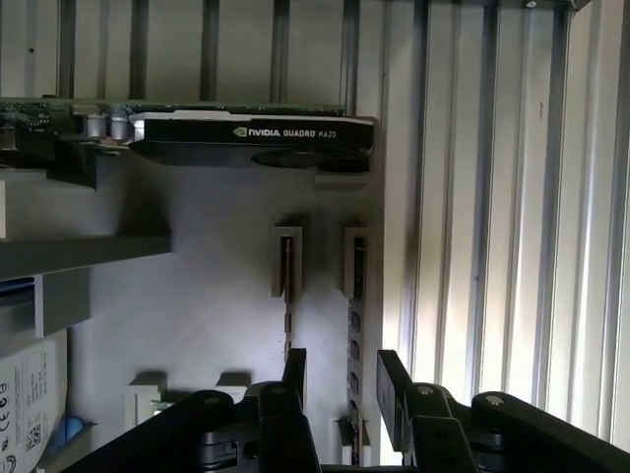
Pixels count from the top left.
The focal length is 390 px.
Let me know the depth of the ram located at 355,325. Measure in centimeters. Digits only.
20.5
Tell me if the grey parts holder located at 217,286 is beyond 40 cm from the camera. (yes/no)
No.
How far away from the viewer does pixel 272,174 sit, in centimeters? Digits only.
21.0
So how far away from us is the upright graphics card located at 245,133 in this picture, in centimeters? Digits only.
13.8
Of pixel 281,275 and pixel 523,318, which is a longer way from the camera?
pixel 523,318
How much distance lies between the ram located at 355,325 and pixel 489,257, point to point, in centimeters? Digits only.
8.8
